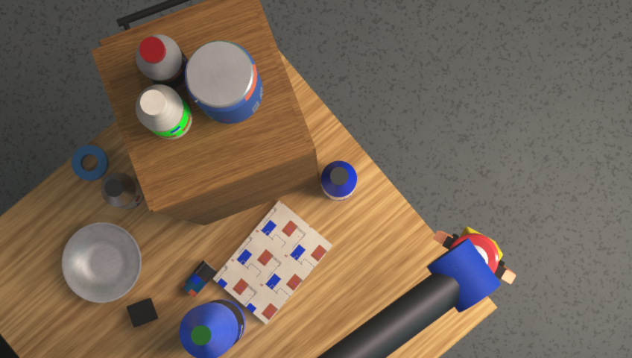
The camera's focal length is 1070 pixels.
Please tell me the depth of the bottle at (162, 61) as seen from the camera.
about 128 cm
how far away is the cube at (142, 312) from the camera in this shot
about 191 cm
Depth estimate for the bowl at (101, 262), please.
about 195 cm
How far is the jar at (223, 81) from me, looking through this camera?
about 127 cm
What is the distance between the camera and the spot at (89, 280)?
about 195 cm
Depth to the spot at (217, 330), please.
about 167 cm
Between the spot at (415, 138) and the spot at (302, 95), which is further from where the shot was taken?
the spot at (415, 138)
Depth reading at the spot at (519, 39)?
about 268 cm
